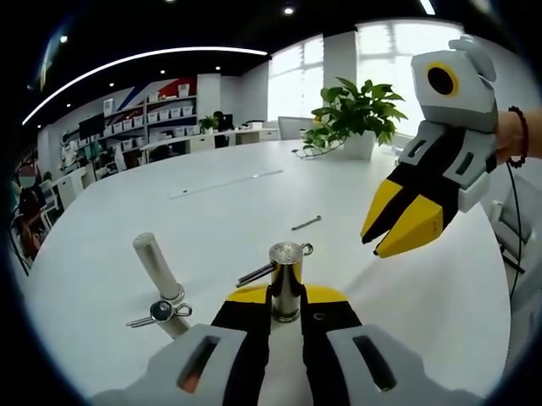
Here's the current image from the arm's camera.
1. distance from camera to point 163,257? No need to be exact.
~12 cm
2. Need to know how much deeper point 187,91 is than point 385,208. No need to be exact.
~371 cm
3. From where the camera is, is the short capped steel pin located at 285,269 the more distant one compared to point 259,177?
no
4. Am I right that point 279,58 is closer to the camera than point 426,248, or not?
no
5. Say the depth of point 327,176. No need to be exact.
~45 cm
